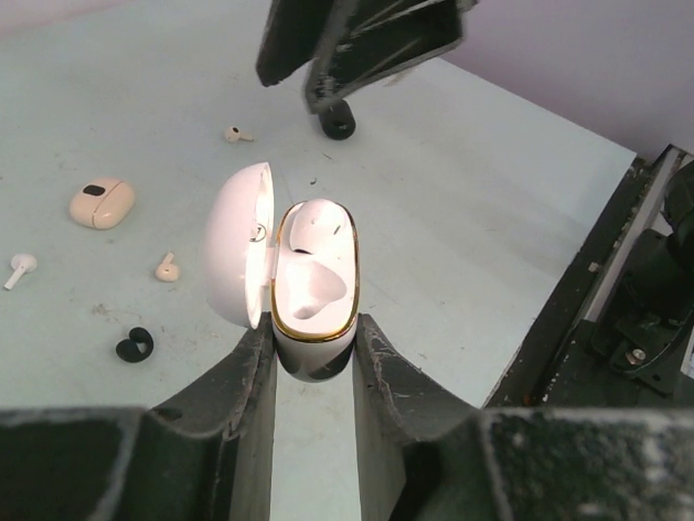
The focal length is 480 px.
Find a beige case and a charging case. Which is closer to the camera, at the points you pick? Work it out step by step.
Beige case: at (102, 203), depth: about 40.4 cm
Charging case: at (257, 270), depth: about 11.7 cm
Comparison: 11.7 < 40.4
Closer: charging case
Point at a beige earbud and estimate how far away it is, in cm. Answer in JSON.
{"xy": [167, 273], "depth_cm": 38.5}
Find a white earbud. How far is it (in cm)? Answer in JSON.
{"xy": [23, 264], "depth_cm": 36.7}
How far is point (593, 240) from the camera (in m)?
0.501
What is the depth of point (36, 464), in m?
0.032
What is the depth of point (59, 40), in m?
0.606
